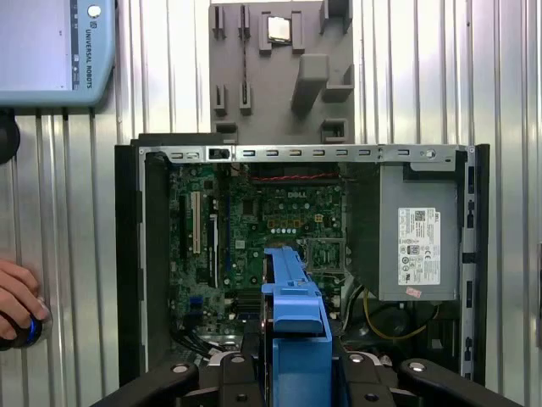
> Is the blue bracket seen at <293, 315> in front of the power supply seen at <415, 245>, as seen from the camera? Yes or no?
yes
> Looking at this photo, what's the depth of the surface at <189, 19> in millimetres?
490 mm
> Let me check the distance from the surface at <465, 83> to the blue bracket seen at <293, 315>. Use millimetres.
512 mm
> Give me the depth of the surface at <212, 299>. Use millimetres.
477 mm
